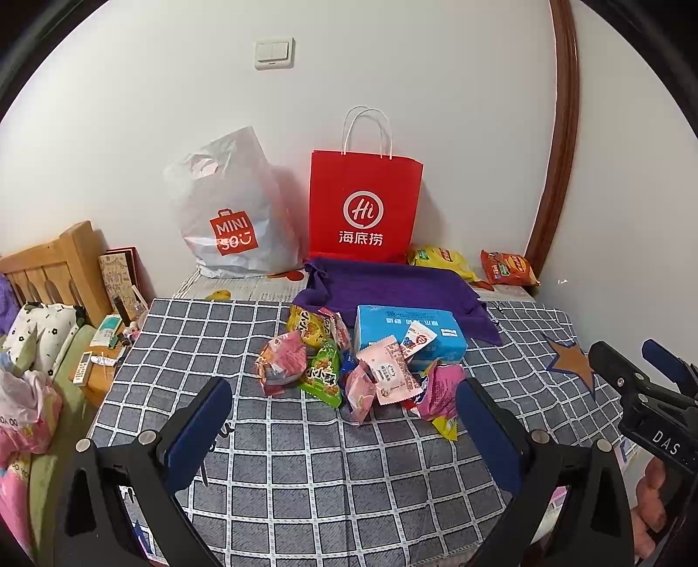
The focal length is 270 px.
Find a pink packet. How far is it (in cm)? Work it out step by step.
Pixel: (396, 384)
Edge pixels: (374, 343), (402, 400)
Span in pixels = √((402 - 374)² + (400 - 343)²) = 64 px
True span ≈ 7.4 cm
Depth = focal length · true span / span in pixels = 270 · 7.4 / 64 = 31.2 cm
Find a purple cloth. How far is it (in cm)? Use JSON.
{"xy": [340, 286], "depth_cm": 56.2}
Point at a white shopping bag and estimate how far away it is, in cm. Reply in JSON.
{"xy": [231, 213], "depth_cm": 48.0}
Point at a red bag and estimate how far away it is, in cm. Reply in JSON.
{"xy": [364, 197], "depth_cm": 52.8}
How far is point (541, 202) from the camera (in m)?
0.624
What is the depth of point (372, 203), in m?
0.535
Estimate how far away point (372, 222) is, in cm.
56.0
